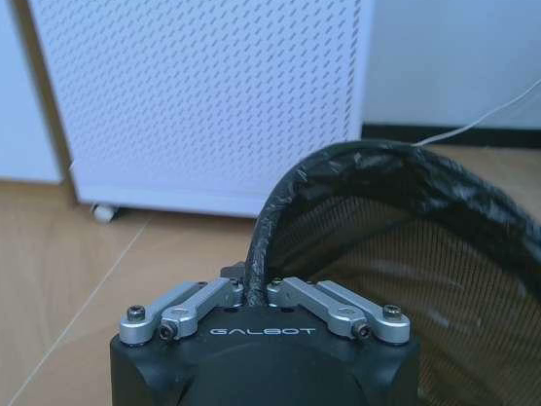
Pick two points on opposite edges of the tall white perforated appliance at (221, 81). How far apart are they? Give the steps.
Physical size: about 51.9 cm
Endpoints: (54, 81), (353, 81)
Size in the image = 353 - 54 = 299 px
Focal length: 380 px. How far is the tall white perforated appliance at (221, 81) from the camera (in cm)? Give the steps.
Depth = focal length * physical size / size in the image = 380 * 51.9 / 299 = 66.0 cm
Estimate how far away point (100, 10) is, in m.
0.606
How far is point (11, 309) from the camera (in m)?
0.625
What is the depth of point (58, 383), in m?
0.506
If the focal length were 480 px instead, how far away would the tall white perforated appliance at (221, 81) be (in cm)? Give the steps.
Depth = focal length * physical size / size in the image = 480 * 51.9 / 299 = 83.3 cm
